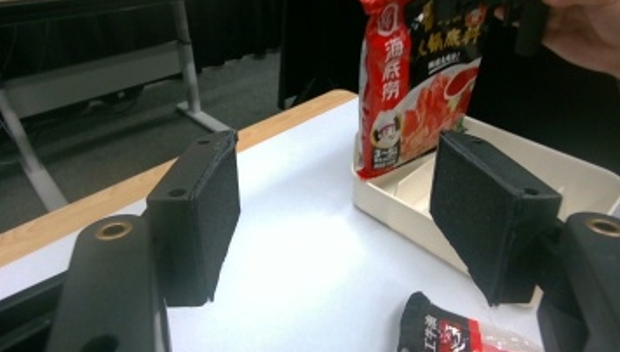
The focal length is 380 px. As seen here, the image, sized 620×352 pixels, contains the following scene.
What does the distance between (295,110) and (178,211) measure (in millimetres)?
618

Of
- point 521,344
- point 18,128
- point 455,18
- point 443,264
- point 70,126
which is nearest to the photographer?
point 521,344

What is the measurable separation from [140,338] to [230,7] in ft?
8.84

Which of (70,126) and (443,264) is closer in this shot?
(443,264)

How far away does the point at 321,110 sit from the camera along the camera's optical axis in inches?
26.76

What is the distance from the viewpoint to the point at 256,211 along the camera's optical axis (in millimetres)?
437

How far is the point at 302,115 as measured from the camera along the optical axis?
0.66m

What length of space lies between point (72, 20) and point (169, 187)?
7.091 ft

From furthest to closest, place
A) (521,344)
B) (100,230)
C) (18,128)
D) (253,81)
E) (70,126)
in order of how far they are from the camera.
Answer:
(253,81) → (70,126) → (18,128) → (521,344) → (100,230)

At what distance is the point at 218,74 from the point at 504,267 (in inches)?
103.36

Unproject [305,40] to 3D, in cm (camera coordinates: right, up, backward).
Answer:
(-1.8, 57.1, -160.0)

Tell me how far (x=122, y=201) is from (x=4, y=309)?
1.414 ft

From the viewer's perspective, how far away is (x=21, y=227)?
16.71 inches

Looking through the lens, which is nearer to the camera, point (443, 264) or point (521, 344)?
point (521, 344)

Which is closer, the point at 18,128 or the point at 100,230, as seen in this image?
the point at 100,230

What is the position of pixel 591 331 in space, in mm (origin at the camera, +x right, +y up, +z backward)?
(44, -24, -58)

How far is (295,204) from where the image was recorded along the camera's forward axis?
0.45m

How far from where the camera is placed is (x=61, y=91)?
1.53 metres

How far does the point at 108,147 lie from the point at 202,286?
1.94 metres

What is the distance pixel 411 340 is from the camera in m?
0.29

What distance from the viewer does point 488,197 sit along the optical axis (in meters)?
0.09

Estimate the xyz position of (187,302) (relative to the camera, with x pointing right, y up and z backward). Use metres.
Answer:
(-0.026, -0.027, -0.079)

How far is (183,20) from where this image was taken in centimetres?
169.8
